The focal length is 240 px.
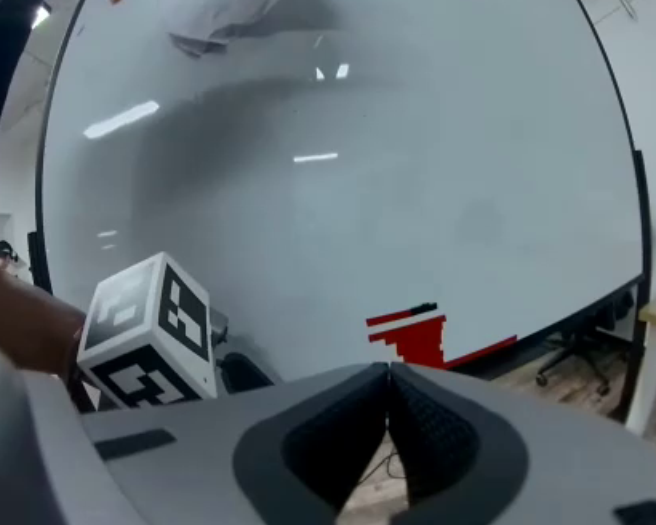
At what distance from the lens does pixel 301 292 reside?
0.29 meters

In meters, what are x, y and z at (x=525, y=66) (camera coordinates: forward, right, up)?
(0.250, 0.322, 0.347)

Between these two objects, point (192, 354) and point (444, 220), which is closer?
point (192, 354)

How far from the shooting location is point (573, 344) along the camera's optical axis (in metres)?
0.97

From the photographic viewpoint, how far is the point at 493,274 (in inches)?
11.34

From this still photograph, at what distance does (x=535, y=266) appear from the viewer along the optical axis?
0.29 m

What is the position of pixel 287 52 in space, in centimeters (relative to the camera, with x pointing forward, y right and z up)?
(26.1, -6.8, 27.3)

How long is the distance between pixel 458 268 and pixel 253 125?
0.32 m

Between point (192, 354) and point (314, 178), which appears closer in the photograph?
point (192, 354)

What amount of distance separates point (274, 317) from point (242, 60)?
333 millimetres

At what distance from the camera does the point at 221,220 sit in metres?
0.28

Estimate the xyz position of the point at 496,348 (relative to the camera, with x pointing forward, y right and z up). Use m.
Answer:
(0.299, 0.249, -0.137)

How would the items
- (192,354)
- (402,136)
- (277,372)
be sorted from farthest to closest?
(277,372) > (402,136) > (192,354)

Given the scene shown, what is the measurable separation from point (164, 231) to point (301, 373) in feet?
0.80

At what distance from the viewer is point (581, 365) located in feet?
2.96

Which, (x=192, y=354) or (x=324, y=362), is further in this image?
(x=324, y=362)

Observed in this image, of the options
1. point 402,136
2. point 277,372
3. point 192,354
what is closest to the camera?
point 192,354

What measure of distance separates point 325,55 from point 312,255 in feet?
0.86

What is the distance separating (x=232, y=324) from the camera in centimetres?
29.6

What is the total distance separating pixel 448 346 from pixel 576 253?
299mm

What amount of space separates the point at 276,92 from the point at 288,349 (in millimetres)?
319

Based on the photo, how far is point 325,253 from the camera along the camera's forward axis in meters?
0.29

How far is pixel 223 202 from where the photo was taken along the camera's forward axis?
0.28m
